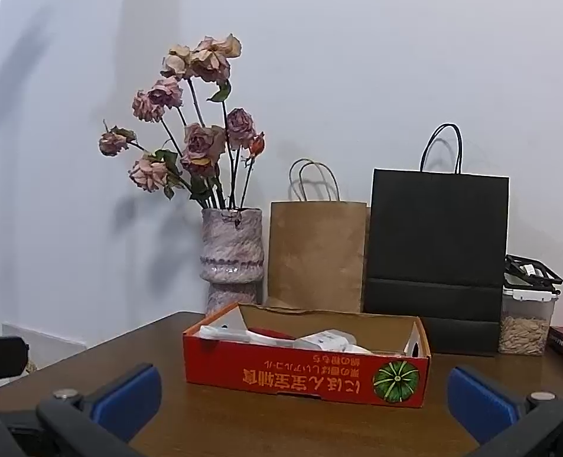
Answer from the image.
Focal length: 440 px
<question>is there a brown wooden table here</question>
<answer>Yes</answer>
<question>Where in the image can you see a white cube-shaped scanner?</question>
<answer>Not in view</answer>
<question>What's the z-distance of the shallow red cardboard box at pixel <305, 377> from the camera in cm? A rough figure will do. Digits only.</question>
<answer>54</answer>
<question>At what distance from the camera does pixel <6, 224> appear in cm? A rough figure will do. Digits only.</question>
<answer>124</answer>
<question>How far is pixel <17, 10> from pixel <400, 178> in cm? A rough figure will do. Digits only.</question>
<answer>145</answer>
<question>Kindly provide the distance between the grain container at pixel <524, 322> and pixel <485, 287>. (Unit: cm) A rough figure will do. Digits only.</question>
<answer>11</answer>
